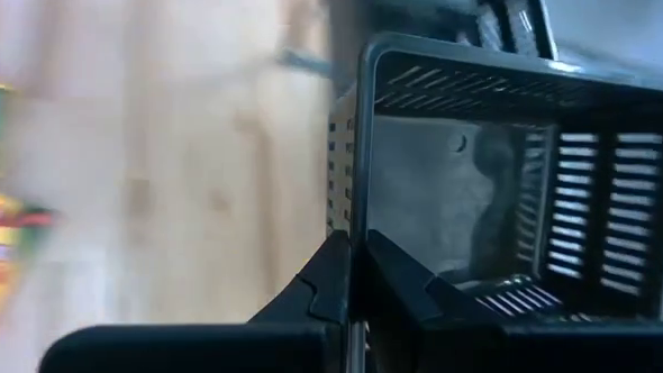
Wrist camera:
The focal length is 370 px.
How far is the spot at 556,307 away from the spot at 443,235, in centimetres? 7.4 cm
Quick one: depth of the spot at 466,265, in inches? About 7.8 in.
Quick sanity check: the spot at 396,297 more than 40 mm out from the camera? Yep.
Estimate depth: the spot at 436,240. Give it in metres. Approximately 0.192 m.
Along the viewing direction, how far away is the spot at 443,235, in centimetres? 19.4 cm, roughly.
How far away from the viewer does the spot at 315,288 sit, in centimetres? Estimated at 7.0 cm.
